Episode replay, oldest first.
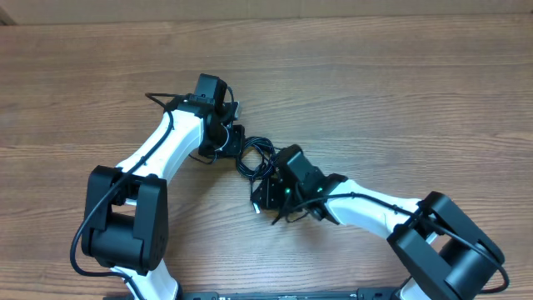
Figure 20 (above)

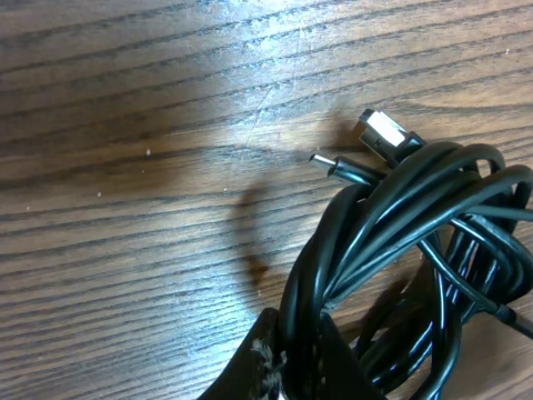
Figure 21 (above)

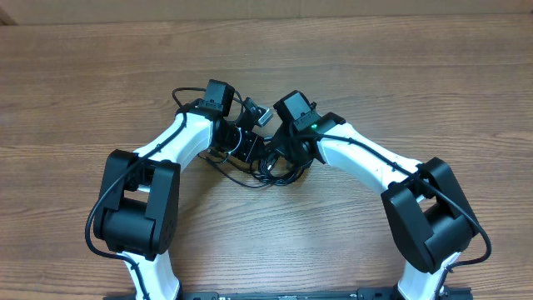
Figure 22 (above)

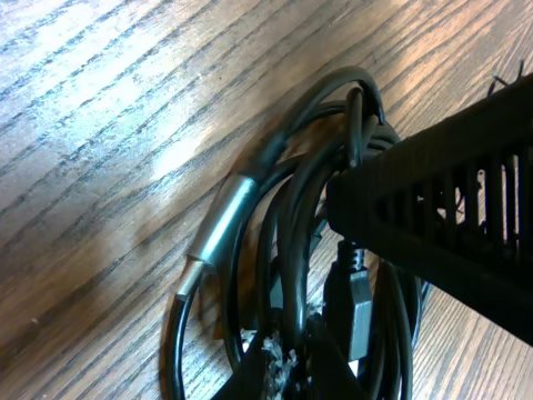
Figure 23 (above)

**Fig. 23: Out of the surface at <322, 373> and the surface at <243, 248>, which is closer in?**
surface at <322, 373>

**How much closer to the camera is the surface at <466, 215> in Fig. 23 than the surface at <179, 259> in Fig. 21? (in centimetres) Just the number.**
5.4

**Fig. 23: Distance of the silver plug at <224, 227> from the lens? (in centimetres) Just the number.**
11.8

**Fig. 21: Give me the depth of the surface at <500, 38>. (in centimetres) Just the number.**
12.7

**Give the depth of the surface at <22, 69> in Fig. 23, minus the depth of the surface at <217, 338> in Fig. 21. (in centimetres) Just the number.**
-4.2

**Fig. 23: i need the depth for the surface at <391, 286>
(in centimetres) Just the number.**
14.0

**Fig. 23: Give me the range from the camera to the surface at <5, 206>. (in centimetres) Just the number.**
9.7

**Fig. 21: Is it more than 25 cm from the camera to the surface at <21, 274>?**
no

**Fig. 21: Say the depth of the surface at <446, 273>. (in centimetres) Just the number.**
12.4

